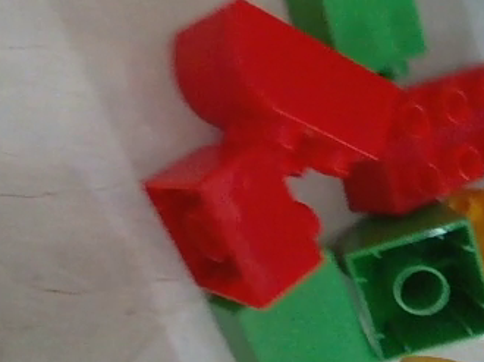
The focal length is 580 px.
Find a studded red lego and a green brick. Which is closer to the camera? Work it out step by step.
Studded red lego: at (261, 81), depth ≈ 12.2 cm
Green brick: at (301, 349), depth ≈ 14.3 cm
Compare the depths: 12.2 < 14.3
Answer: studded red lego
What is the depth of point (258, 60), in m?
0.122
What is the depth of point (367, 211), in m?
0.162
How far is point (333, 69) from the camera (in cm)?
12.9
